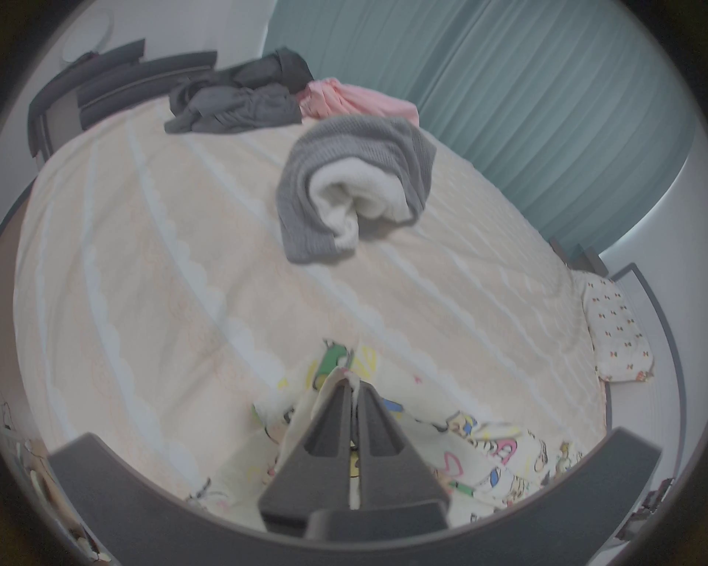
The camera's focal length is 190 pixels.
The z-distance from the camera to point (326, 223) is 13.8 centimetres.
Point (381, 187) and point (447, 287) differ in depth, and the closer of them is point (381, 187).
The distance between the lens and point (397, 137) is 14.4 centimetres.
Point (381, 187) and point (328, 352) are 12.5 centimetres apart.
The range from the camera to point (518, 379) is 17.1 centimetres.
